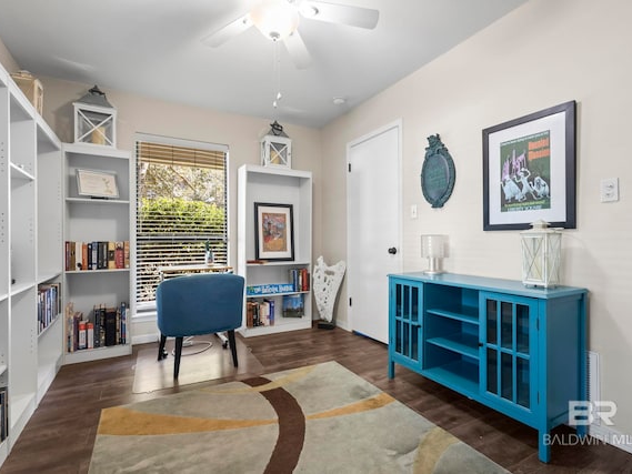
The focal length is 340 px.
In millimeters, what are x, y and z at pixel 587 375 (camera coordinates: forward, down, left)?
(1870, 769, -1504)

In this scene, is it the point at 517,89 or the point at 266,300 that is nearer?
the point at 517,89

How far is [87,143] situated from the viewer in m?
3.18

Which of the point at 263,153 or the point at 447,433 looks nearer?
the point at 447,433

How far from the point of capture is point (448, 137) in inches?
111

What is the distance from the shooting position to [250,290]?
157 inches

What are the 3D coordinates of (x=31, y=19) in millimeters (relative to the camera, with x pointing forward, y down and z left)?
(2391, -1482, 1932)

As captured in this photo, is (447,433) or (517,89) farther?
(517,89)

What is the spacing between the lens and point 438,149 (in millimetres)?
2869

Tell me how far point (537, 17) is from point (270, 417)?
9.85 ft

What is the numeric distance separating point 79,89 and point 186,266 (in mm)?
1985

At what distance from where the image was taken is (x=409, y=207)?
3.22 meters

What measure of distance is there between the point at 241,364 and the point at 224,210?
189cm

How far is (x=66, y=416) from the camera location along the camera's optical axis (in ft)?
7.06

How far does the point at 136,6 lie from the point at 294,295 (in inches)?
122

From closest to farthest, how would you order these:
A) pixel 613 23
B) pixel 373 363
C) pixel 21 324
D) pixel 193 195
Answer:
pixel 613 23 → pixel 21 324 → pixel 373 363 → pixel 193 195

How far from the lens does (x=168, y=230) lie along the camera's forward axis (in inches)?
152

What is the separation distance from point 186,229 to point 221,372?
1776 mm

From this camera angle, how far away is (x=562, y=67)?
6.61 ft

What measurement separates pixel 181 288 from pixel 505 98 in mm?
2719

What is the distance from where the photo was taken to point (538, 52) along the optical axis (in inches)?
84.7

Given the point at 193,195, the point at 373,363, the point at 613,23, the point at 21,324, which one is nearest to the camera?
the point at 613,23

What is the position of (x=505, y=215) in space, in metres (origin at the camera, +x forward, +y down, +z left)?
(2.33, -0.15, -1.31)
